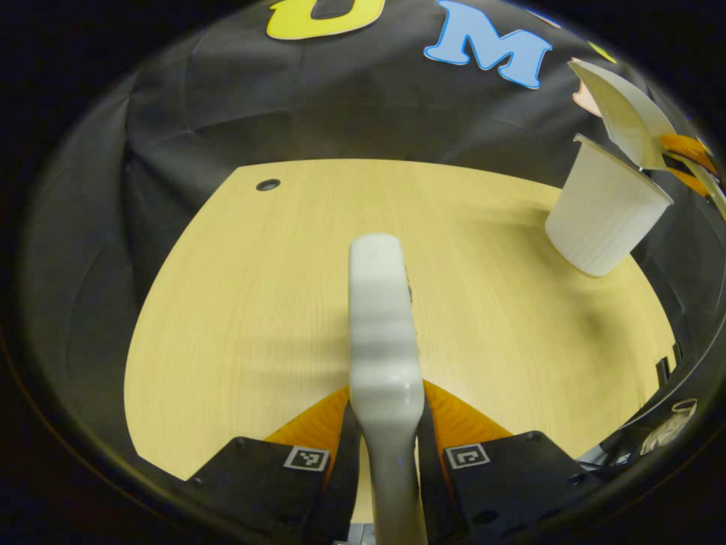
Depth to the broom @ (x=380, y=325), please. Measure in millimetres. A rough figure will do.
about 121 millimetres
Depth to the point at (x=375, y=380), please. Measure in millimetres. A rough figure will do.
about 103 millimetres
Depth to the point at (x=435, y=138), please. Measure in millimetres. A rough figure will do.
about 561 millimetres
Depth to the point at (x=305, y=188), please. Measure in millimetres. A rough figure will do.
about 494 millimetres
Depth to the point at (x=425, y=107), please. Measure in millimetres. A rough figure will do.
about 477 millimetres
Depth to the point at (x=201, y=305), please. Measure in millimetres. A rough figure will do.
about 291 millimetres
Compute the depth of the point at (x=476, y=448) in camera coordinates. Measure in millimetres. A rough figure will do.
about 58 millimetres
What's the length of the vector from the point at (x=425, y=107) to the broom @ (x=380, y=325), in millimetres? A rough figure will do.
about 646 millimetres
